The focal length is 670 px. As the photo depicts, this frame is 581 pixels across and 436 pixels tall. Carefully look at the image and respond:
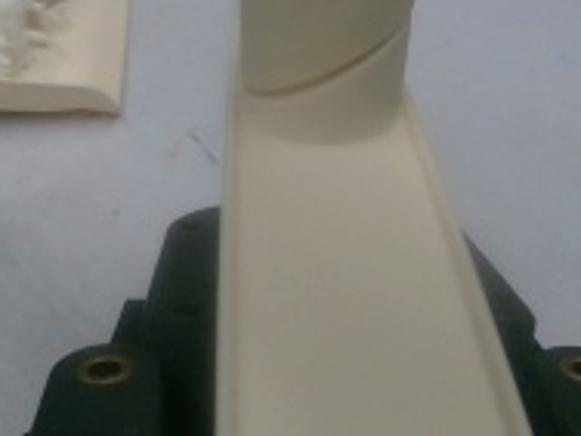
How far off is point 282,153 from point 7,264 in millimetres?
162

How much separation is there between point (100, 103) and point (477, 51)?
0.578ft

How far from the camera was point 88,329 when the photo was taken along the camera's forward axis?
0.21 metres

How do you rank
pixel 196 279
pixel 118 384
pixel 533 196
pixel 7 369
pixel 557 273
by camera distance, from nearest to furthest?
pixel 118 384
pixel 196 279
pixel 7 369
pixel 557 273
pixel 533 196

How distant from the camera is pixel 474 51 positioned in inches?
12.79

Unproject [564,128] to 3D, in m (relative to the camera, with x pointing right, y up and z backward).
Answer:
(0.114, 0.037, -0.288)

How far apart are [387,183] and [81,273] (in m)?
0.16

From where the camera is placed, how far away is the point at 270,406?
2.79 inches

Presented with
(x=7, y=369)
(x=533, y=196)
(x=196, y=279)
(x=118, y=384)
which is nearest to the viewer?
(x=118, y=384)

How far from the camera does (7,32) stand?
11.67 inches

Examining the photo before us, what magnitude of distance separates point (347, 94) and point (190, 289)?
38mm

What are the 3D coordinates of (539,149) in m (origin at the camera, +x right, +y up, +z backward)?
(0.100, 0.027, -0.278)

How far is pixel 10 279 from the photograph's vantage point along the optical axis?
0.736ft

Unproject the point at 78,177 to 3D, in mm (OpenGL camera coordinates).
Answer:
(-83, 16, -259)

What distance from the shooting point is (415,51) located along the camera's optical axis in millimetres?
324

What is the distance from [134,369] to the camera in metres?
0.07

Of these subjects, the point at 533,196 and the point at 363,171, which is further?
the point at 533,196

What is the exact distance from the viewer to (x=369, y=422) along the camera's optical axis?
0.07m

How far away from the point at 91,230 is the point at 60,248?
1.3 centimetres

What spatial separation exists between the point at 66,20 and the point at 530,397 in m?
0.31

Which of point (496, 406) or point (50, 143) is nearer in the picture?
point (496, 406)

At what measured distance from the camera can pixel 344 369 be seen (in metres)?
0.07

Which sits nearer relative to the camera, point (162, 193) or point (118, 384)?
point (118, 384)
